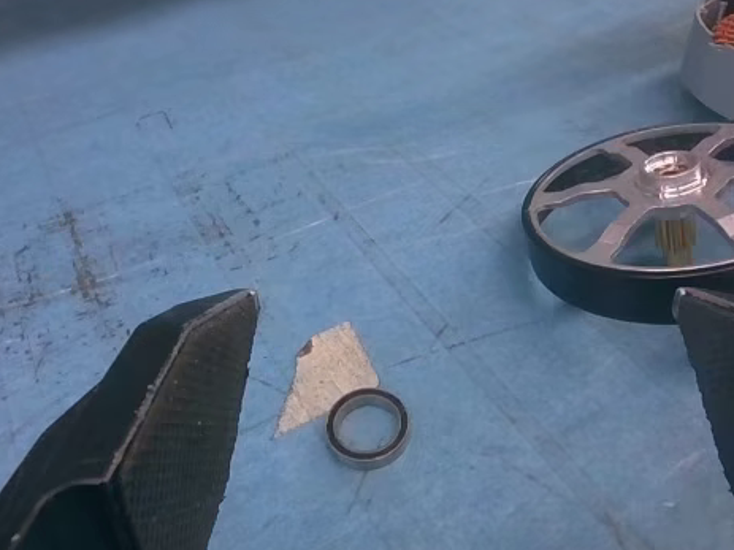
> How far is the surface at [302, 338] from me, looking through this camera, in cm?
18.1 cm.
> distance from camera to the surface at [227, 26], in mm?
363 mm.
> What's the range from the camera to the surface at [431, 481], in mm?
145 mm.
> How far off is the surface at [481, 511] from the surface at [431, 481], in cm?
1.3 cm.
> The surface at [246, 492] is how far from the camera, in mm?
150 mm.
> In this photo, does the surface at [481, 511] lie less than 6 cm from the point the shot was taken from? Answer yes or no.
No.
